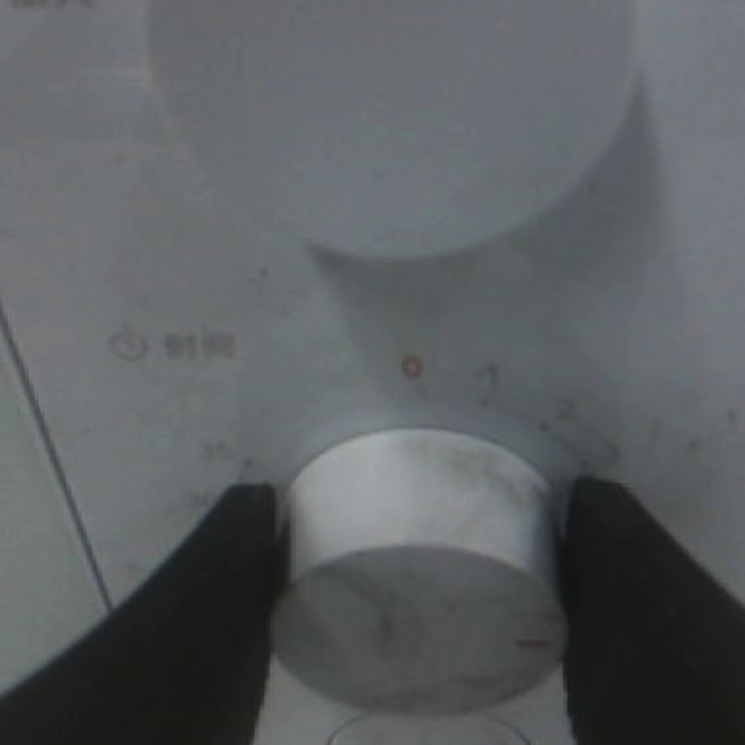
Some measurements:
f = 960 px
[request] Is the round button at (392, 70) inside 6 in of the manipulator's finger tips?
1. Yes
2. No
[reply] 1
